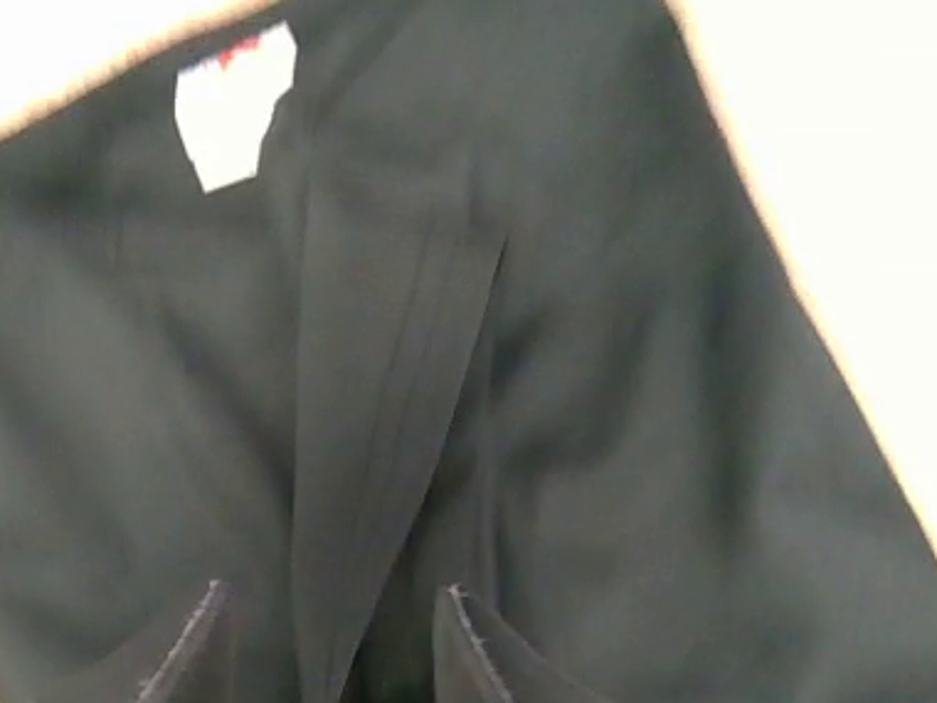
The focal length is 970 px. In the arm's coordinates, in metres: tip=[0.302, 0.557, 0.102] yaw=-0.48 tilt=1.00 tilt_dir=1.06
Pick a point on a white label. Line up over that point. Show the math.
White label: pixel (233, 97)
Spot straight below the gripper: (319, 609)
Offset right in the image: about -0.023 m
Offset up in the image: about 0.121 m
Image right, in the arm's axes = (cos(yaw), sin(yaw)) = (cos(-0.48), sin(-0.48)) = (0.887, -0.462)
Image up, in the arm's axes = (-sin(yaw), cos(yaw)) = (0.462, 0.887)
Move = offset right * image right + offset up * image up = -0.023 * (0.887, -0.462) + 0.121 * (0.462, 0.887) = (0.036, 0.118) m
New position = tip + move = (0.302, 0.557) + (0.036, 0.118) = (0.338, 0.675) m
Distance to move = sqrt(0.036^2 + 0.118^2) = 0.123 m
Already lined up (within 0.02 m)? 0.123 >= 0.02, so no
